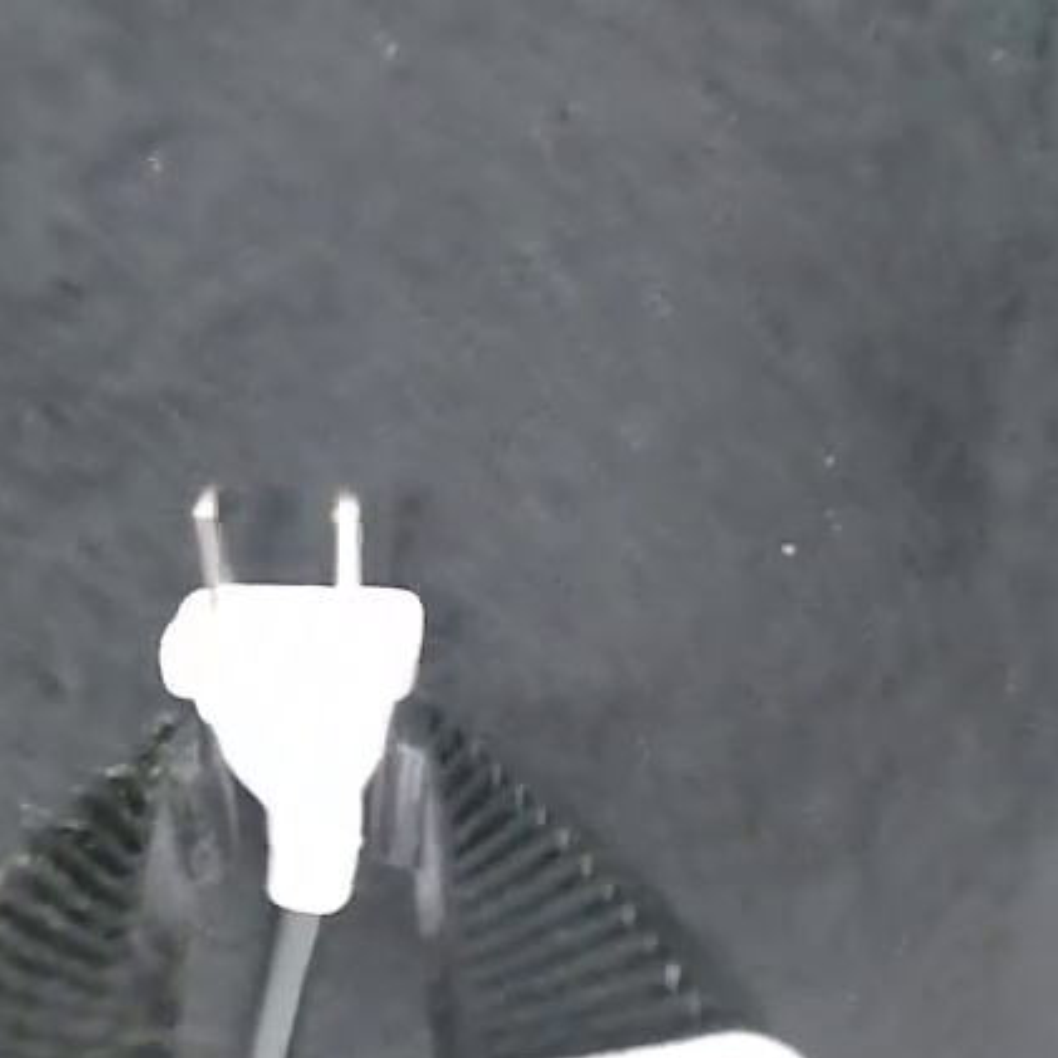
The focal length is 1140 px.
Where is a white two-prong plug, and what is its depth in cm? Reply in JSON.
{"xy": [297, 672], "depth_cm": 11.1}
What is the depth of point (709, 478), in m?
0.12
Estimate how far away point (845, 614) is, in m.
0.13
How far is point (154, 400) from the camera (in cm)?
10.9
